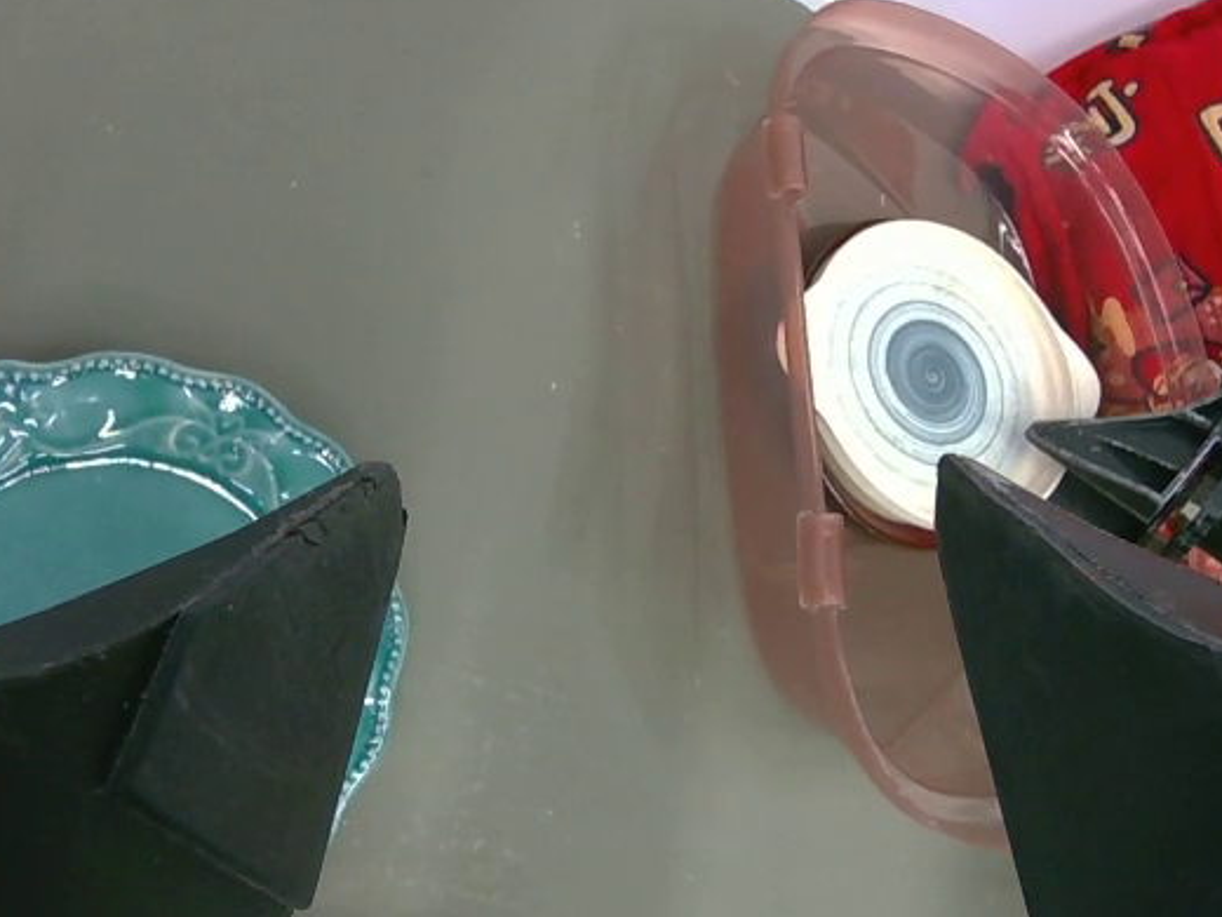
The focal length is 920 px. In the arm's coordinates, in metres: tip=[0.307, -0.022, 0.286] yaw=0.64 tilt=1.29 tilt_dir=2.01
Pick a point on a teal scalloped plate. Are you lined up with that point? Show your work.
Teal scalloped plate: at (48, 478)
Spot straight below the gripper: (290, 606)
Gap right in the image ≈ -0.090 m
Gap up in the image ≈ 0.038 m
Image right, in the arm's axes = (cos(yaw), sin(yaw)) = (cos(0.64), sin(0.64)) = (0.802, 0.597)
Image up, in the arm's axes = (-sin(yaw), cos(yaw)) = (-0.597, 0.802)
Move = gap right × image right + gap up × image up = -0.090 × (0.802, 0.597) + 0.038 × (-0.597, 0.802) = (-0.095, -0.023) m
Target = tip + move = (0.307, -0.022) + (-0.095, -0.023) = (0.212, -0.045) m
Distance to move = √((-0.095)² + (-0.023)²) = 0.098 m
Lined up (within 0.02 m)? 0.098 ≥ 0.02, so no
